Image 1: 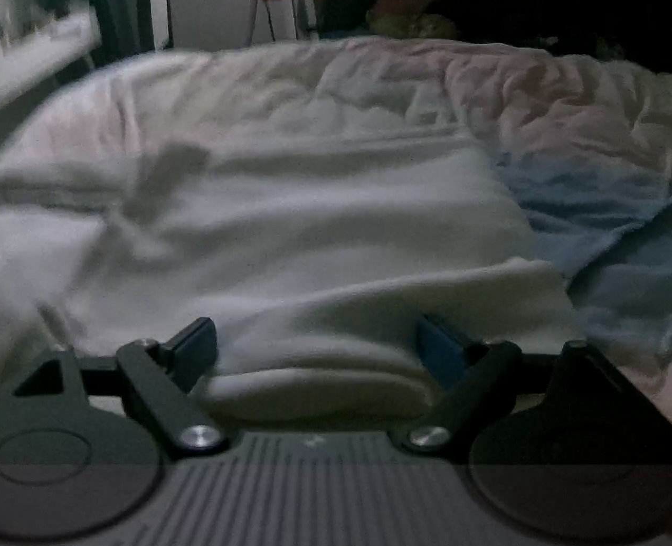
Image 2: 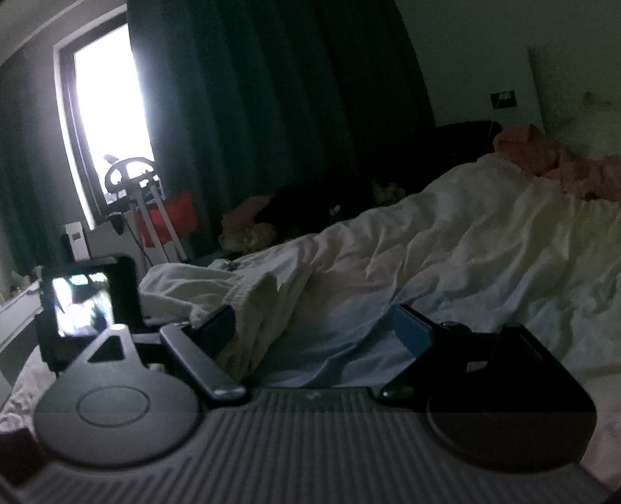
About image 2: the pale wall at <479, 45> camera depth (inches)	41.2
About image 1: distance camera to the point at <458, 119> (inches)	14.5
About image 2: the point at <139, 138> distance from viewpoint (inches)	59.6
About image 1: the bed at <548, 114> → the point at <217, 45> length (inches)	63.4
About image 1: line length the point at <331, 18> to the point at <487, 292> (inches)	58.6
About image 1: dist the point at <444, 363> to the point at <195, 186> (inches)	8.9
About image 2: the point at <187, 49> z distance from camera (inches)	48.8
